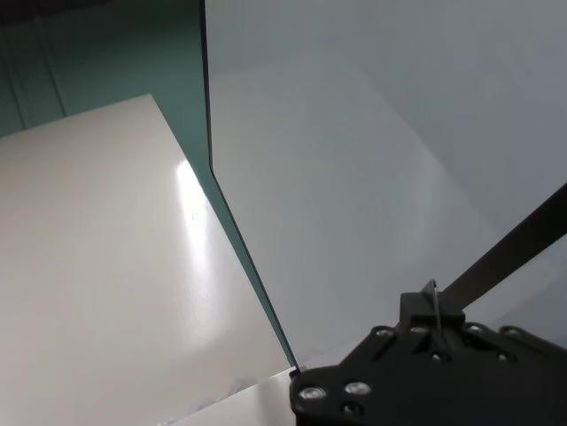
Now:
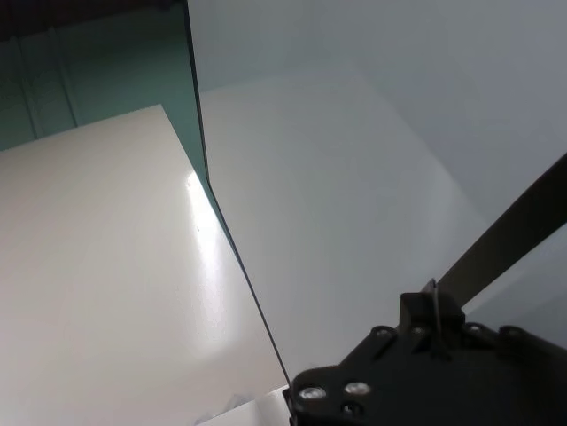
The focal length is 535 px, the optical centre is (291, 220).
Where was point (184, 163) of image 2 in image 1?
[175, 153]
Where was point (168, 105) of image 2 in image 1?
[158, 94]
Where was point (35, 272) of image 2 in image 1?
[29, 262]
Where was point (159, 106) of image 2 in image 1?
[149, 95]
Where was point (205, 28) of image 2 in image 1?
[222, 14]
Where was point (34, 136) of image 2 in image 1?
[22, 126]
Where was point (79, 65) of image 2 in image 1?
[66, 54]
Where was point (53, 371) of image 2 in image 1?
[51, 360]
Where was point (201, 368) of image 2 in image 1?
[200, 356]
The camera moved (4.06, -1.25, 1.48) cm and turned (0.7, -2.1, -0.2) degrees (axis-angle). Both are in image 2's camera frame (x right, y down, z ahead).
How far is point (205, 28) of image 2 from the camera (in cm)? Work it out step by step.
In image 1: (222, 14)
Lens distortion: small
With the camera's turn undone = (222, 14) rotated by (-0.7, 2.1, 0.2) degrees = (243, 22)
Parallax in x = 243 - 205 = 38 px
Pixels from centre = 243 - 291 = -48 px
Depth = (focal length × move right - pixels from centre × move ahead) / parallax = (535 × 4.06 - (-48) × 1.48) / 38 = (2172.1 - (-71.04)) / 38 = 2243.14 / 38 = 59.0 cm
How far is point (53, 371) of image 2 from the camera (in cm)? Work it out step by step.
In image 1: (51, 360)
Lens distortion: small
With the camera's turn undone = (51, 360) rotated by (-0.7, 2.1, 0.2) degrees = (73, 364)
Parallax in x = 73 - 53 = 20 px
Pixels from centre = 73 - 291 = -218 px
Depth = (focal length × move right - pixels from centre × move ahead) / parallax = (535 × 4.06 - (-218) × 1.48) / 20 = (2172.1 - (-322.64)) / 20 = 2494.74 / 20 = 124.7 cm
